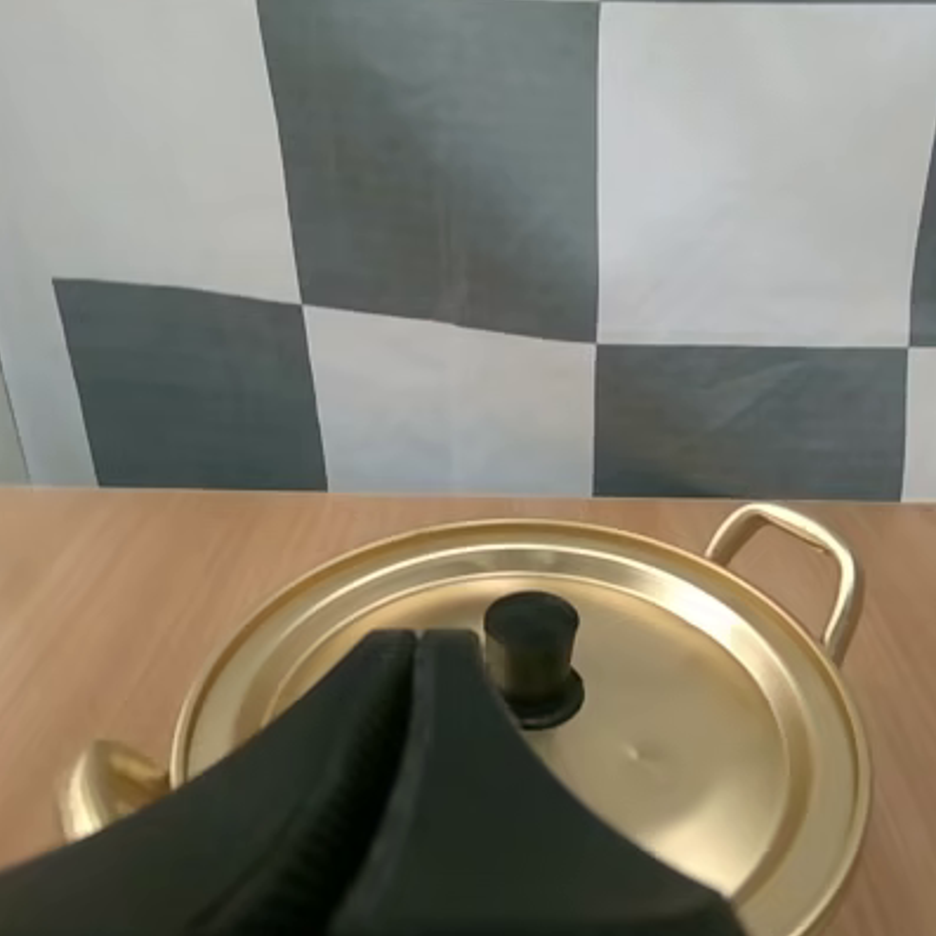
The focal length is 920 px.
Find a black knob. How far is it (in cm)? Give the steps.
Pixel: (529, 656)
Endpoints: (528, 592), (538, 730)
Apparent size = sqrt((538 - 528)**2 + (730 - 592)**2) = 138 px
Physical size ~ 3.3 cm
Distance = focal length * physical size / apparent size = 920 * 3.3 / 138 = 22.0 cm
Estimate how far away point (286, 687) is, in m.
0.25
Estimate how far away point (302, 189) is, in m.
0.45
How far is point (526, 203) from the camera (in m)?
0.44
